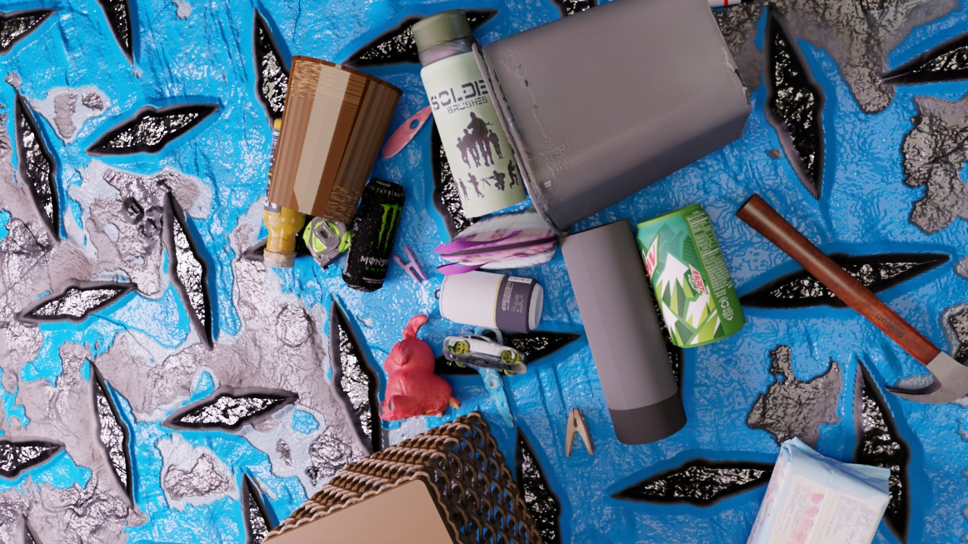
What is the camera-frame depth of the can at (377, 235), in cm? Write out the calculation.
Opposite edges: (387, 180), (360, 290)
Real size parallel to the image plane ≈ 14.0 cm
Size in pixels = √((387 - 360)² + (290 - 180)²) = 113 px
Focal length ≈ 760 px
Depth = focal length × real size / size in pixels = 760 × 14.0 / 113 = 94.2 cm
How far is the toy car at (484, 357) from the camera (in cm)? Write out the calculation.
Opposite edges: (443, 346), (525, 361)
Real size parallel to the image plane ≈ 10.1 cm
Size in pixels = √((525 - 443)² + (361 - 346)²) = 83 px
Depth = focal length × real size / size in pixels = 760 × 10.1 / 83 = 92.5 cm
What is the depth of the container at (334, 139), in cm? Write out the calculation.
Opposite edges: (346, 66), (307, 214)
Real size parallel to the image plane ≈ 18.0 cm
Size in pixels = √((346 - 307)² + (214 - 66)²) = 153 px
Depth = focal length × real size / size in pixels = 760 × 18.0 / 153 = 89.4 cm
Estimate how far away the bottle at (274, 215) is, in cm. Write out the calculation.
Opposite edges: (280, 119), (280, 268)
Real size parallel to the image plane ≈ 19.0 cm
Size in pixels = 268 - 119 = 149 px
Depth = focal length × real size / size in pixels = 760 × 19.0 / 149 = 96.9 cm
